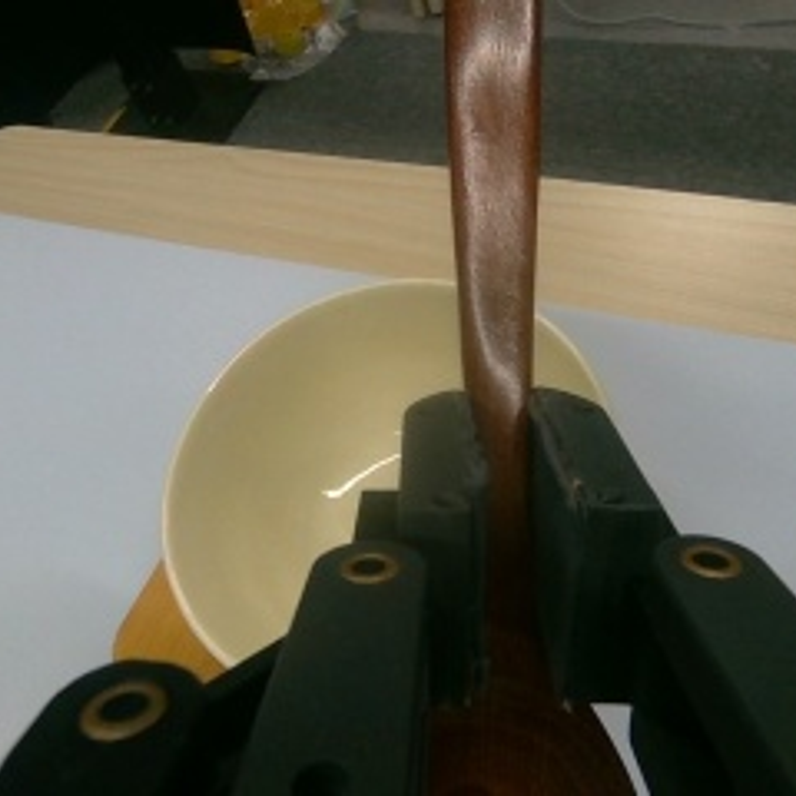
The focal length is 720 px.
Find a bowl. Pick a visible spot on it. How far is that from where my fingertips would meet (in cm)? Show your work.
Where the fingertips would meet: at (491, 454), depth: about 11.2 cm
Bowl: at (290, 442), depth: about 23.0 cm
Ahead = object depth - fingertip depth = 23.0 - 11.2 = 11.8 cm
Right of the fingertips: about -5.4 cm
Down from the fingertips: about 0.5 cm
Distance = sqrt(ahead^2 + right^2 + down^2) = sqrt(11.8^2 + (-5.4)^2 + 0.5^2) = 13.0 cm
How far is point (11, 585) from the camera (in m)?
0.269
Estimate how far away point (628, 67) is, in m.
1.363
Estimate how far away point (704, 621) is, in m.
0.062
